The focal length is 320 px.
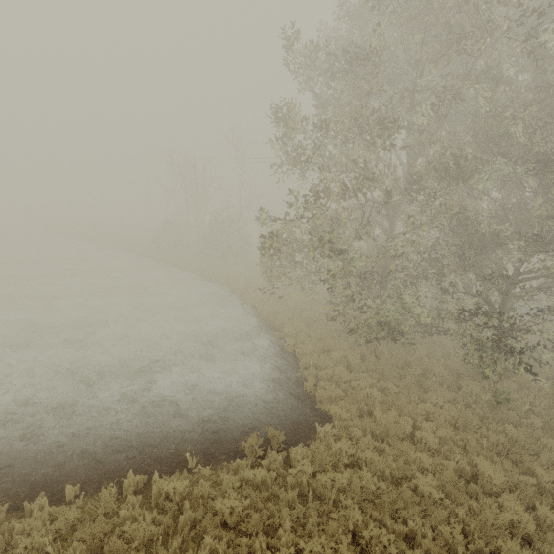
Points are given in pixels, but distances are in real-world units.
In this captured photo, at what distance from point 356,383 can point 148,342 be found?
29.5ft

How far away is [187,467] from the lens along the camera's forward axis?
7160 mm

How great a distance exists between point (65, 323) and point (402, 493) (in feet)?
50.9

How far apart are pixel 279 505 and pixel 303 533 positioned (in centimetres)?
65

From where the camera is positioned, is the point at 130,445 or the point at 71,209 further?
the point at 71,209

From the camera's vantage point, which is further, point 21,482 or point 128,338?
point 128,338

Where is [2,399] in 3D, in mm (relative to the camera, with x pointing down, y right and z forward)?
(3592, -8005, 8856)

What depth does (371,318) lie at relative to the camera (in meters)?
11.5

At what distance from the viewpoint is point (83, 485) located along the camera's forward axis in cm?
640

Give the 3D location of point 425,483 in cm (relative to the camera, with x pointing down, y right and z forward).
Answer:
(469, 335, 702)

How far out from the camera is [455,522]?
6.60m

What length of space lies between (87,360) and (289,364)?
306 inches

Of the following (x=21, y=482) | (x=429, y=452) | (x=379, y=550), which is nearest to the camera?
(x=379, y=550)

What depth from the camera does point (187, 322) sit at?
16583 millimetres

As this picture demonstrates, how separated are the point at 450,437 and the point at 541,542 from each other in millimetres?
3072

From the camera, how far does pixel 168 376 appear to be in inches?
438

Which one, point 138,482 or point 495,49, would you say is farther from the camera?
point 495,49

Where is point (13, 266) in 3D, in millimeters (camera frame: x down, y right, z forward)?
(-754, -20732, 24345)

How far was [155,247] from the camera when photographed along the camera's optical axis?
33026 mm

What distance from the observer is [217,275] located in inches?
991

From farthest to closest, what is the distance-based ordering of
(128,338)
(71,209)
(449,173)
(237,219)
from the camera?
(71,209) > (237,219) > (128,338) > (449,173)

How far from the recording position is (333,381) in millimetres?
11255
